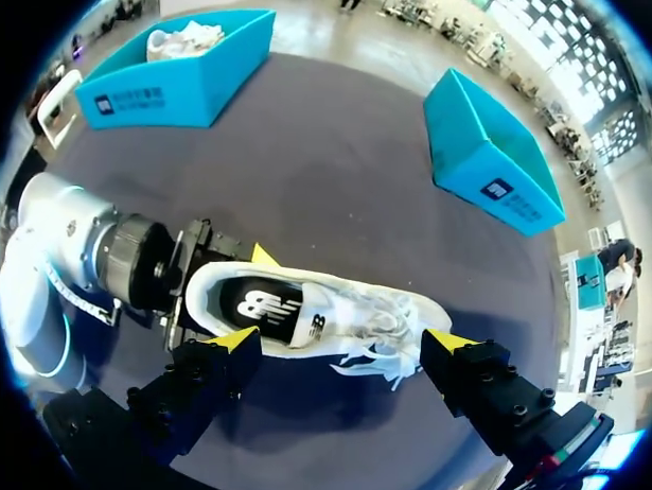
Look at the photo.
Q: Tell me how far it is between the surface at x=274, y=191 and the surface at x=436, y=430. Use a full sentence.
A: The straight-line distance between the surface at x=274, y=191 and the surface at x=436, y=430 is 44.3cm.
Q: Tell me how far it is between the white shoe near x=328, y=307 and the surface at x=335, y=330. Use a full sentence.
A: The straight-line distance between the white shoe near x=328, y=307 and the surface at x=335, y=330 is 2.1cm.
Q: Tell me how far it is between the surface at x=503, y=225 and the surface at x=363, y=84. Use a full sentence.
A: The straight-line distance between the surface at x=503, y=225 and the surface at x=363, y=84 is 46.9cm.
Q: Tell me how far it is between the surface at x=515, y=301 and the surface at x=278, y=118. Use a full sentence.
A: The straight-line distance between the surface at x=515, y=301 and the surface at x=278, y=118 is 59.9cm.
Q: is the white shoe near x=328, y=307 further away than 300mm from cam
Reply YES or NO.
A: NO
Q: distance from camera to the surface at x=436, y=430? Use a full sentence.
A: In camera coordinates, the surface at x=436, y=430 has a depth of 23.0cm.
